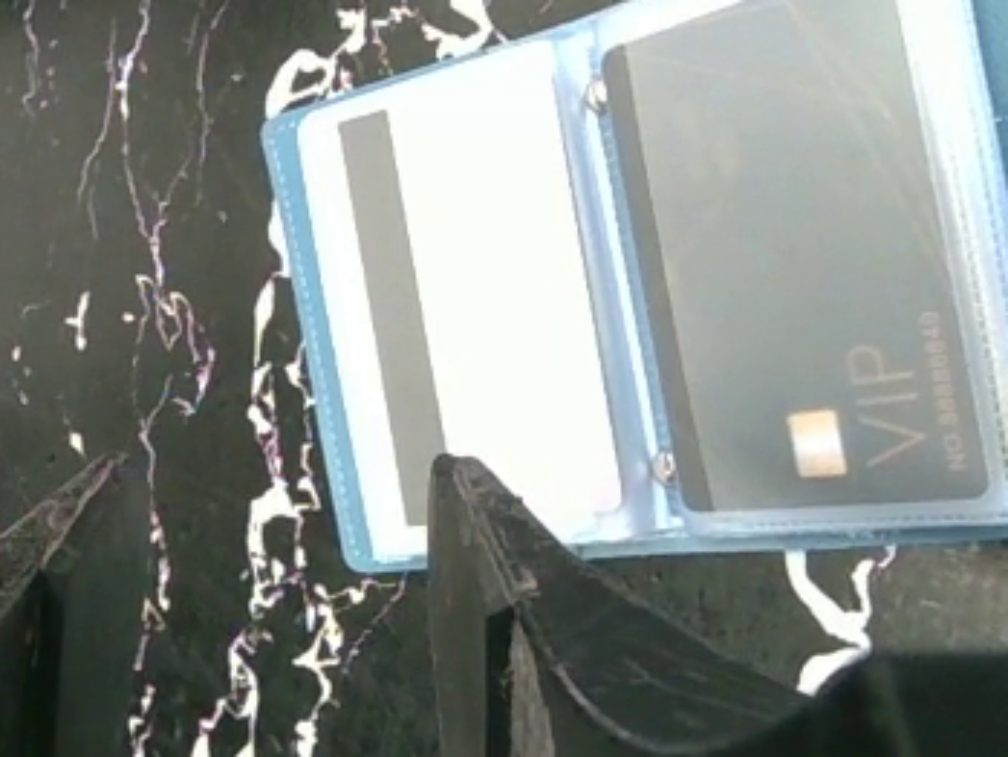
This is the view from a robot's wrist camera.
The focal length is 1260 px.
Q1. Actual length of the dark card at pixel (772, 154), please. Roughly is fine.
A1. 3in.

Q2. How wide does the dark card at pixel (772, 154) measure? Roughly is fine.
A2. 2in.

